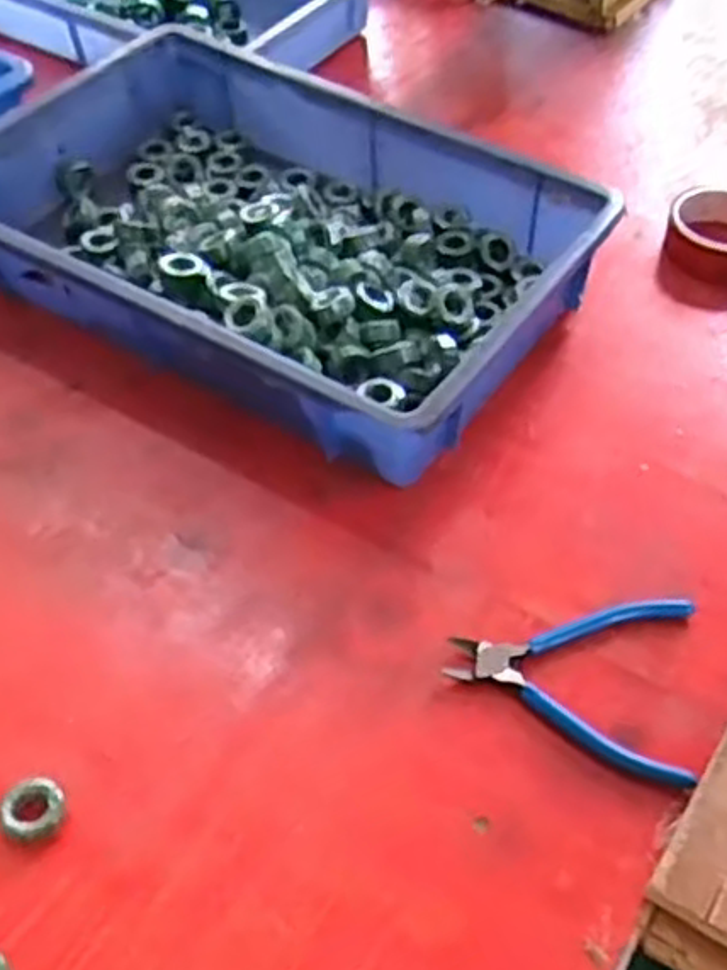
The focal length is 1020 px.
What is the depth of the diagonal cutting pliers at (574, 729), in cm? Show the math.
Edges: (448, 640), (695, 788)
Real span across the line of sight ≈ 16.5 cm
Apparent span = √((695 − 448)² + (788 − 640)²) = 288 px
Depth = focal length × real span ÷ apparent span = 1020 × 16.5 ÷ 288 = 58.4 cm
